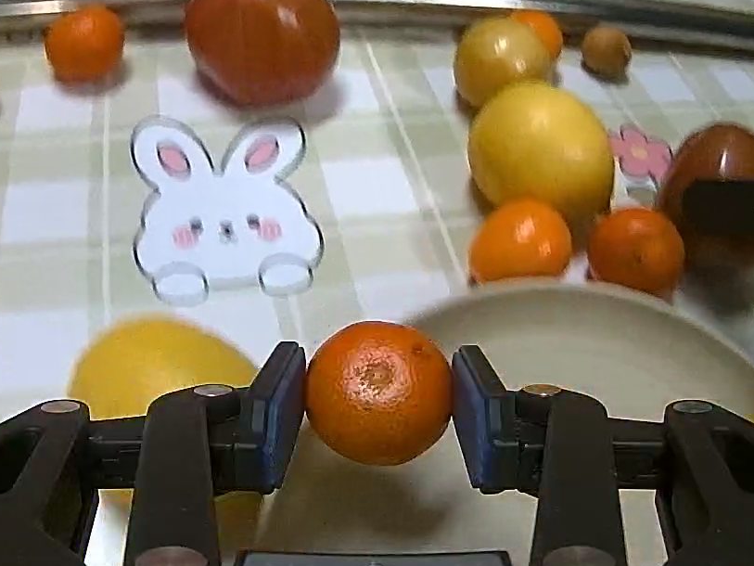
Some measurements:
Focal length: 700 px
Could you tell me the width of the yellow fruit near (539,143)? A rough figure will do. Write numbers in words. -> fifty-eight millimetres
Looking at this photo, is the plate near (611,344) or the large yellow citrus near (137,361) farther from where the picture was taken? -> the plate
